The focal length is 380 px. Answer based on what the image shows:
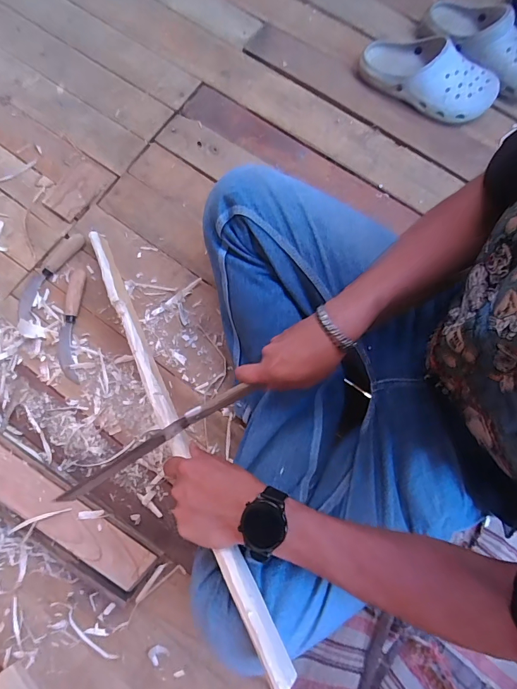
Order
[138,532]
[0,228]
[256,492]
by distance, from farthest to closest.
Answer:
[0,228], [138,532], [256,492]

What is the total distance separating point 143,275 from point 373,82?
619 mm

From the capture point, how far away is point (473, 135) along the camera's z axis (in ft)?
2.61

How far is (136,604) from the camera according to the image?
593mm

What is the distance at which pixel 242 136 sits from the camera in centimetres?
78.8

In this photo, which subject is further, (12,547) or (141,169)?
(141,169)

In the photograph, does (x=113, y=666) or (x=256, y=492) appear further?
(x=113, y=666)

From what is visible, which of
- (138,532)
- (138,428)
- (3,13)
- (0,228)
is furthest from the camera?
(3,13)

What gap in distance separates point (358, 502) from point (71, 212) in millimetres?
709

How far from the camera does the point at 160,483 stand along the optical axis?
637 mm

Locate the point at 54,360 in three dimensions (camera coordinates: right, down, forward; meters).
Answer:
(-0.362, 0.029, 0.680)

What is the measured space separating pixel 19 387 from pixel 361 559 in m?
0.61

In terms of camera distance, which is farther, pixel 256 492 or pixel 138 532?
pixel 138 532

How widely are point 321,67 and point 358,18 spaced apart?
0.596 ft

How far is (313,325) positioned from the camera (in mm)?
424

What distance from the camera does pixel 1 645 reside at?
22.79 inches

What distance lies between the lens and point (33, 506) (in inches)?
22.73

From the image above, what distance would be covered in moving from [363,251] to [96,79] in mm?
695

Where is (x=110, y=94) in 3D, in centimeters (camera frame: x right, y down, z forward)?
(-30.3, -51.3, 78.9)

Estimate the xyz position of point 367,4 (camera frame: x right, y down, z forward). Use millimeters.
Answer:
(252, -785, 888)

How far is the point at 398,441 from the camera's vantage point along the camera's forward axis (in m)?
0.47

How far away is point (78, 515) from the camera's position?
58.1cm

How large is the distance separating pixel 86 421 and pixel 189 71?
74.6 cm
